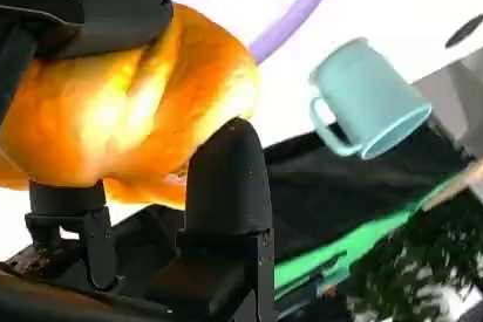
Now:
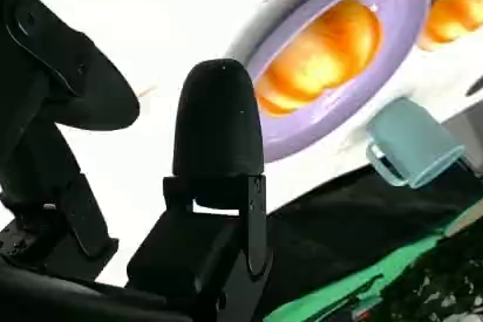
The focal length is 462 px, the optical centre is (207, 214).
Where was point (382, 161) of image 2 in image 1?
[331, 124]
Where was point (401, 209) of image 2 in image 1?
[369, 180]
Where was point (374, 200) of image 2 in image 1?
[339, 169]
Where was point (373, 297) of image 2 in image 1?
[338, 273]
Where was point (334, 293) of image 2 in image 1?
[289, 271]
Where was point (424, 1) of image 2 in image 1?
out of view
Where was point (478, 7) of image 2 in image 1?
out of view
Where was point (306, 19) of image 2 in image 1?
out of view
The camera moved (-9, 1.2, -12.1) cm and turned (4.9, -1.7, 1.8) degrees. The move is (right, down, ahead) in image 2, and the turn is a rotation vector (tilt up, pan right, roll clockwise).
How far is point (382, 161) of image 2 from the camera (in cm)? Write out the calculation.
In image 1: (331, 124)
Lens distortion: small
Corrected for the turn = (331, 124) rotated by (-4.9, 1.7, -1.8) degrees = (342, 160)
Parallax in x = 342 − 382 = -40 px
Pixels from centre = 342 − 207 = 135 px
Depth = (focal length × move right − pixels from centre × move ahead) ÷ parallax = (462 × (-9) − 135 × (-12.1)) ÷ (-40) = (-4158 − (-1633.5)) ÷ (-40) = -2524.5 ÷ (-40) = 63.1 cm
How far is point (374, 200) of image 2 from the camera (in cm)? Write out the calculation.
In image 1: (339, 169)
Lens distortion: small
Corrected for the turn = (339, 169) rotated by (-4.9, 1.7, -1.8) degrees = (352, 204)
Parallax in x = 352 − 374 = -22 px
Pixels from centre = 352 − 207 = 145 px
Depth = (focal length × move right − pixels from centre × move ahead) ÷ parallax = (462 × (-9) − 145 × (-12.1)) ÷ (-22) = (-4158 − (-1754.5)) ÷ (-22) = -2403.5 ÷ (-22) = 109.2 cm
